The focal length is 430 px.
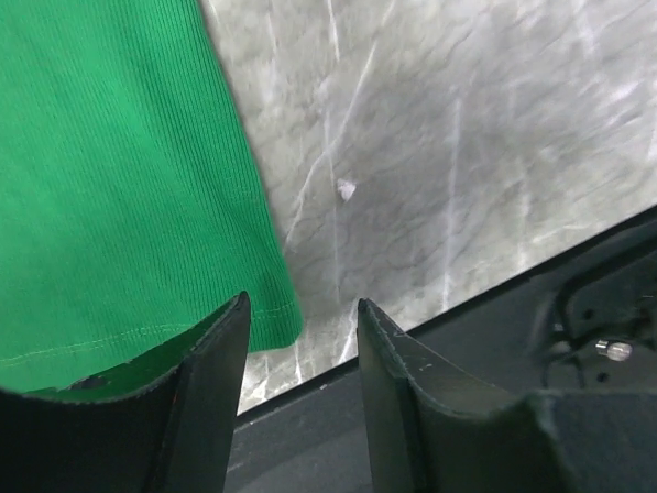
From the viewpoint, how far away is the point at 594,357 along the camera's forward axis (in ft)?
0.703

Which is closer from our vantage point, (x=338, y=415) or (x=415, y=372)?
(x=415, y=372)

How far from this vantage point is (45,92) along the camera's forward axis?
0.142 meters

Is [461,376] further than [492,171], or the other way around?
[492,171]

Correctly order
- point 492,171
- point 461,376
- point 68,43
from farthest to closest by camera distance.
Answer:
point 492,171 → point 68,43 → point 461,376

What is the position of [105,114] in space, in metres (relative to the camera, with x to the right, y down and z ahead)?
(-0.078, -0.046, 0.148)

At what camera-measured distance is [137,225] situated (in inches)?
6.32

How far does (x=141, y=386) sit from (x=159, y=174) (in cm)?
10.6

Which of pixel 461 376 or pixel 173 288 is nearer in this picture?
pixel 461 376

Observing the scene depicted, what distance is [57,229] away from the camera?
15.5cm

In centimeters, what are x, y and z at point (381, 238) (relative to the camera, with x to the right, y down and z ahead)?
(2.2, -0.3, 18.4)

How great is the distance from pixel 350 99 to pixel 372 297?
83 millimetres

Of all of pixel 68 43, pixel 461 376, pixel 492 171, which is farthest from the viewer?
pixel 492 171

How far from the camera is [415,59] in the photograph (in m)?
0.166

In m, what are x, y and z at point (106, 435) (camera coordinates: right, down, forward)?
(-0.027, 0.023, 0.051)

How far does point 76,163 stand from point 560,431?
165 millimetres

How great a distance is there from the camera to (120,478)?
59mm

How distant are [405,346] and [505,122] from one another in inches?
4.83

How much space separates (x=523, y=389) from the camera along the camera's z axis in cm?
22.0

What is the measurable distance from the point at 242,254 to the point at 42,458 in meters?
0.130

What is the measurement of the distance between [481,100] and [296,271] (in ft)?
0.336

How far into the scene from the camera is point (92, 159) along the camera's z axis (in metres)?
0.151

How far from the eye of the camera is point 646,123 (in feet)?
0.637
